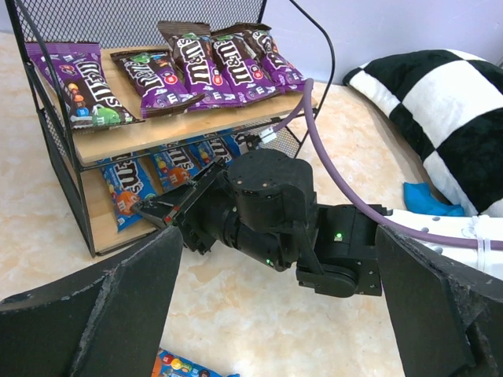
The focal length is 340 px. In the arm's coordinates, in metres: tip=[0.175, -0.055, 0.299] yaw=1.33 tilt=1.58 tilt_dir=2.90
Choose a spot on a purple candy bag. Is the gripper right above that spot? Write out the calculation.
Purple candy bag: pixel (185, 35)
Spot straight below the gripper: (195, 375)
Offset right in the picture ≈ -0.086 m
Offset up in the picture ≈ 0.305 m
Picture right, in the arm's axes = (cos(yaw), sin(yaw)) = (cos(1.33), sin(1.33)) = (0.238, 0.971)
Picture up, in the arm's axes = (-sin(yaw), cos(yaw)) = (-0.971, 0.238)
Move = offset right · picture right + offset up · picture up = -0.086 · (0.238, 0.971) + 0.305 · (-0.971, 0.238) = (-0.317, -0.011) m
Goal = tip + move = (0.175, -0.055) + (-0.317, -0.011) = (-0.142, -0.066) m
Length of the move = √((-0.317)² + (-0.011)²) = 0.317 m
Lined up (within 0.02 m)? 0.317 ≥ 0.02, so no
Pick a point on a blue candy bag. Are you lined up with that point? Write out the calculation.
Blue candy bag: pixel (126, 176)
Spot straight below the gripper: (195, 375)
Offset right in the picture ≈ -0.128 m
Offset up in the picture ≈ 0.211 m
Picture right, in the arm's axes = (cos(yaw), sin(yaw)) = (cos(1.33), sin(1.33)) = (0.238, 0.971)
Picture up, in the arm's axes = (-sin(yaw), cos(yaw)) = (-0.971, 0.238)
Move = offset right · picture right + offset up · picture up = -0.128 · (0.238, 0.971) + 0.211 · (-0.971, 0.238) = (-0.235, -0.074) m
Goal = tip + move = (0.175, -0.055) + (-0.235, -0.074) = (-0.060, -0.129) m
Length of the move = √((-0.235)² + (-0.074)²) = 0.246 m
Lined up (within 0.02 m)? 0.246 ≥ 0.02, so no
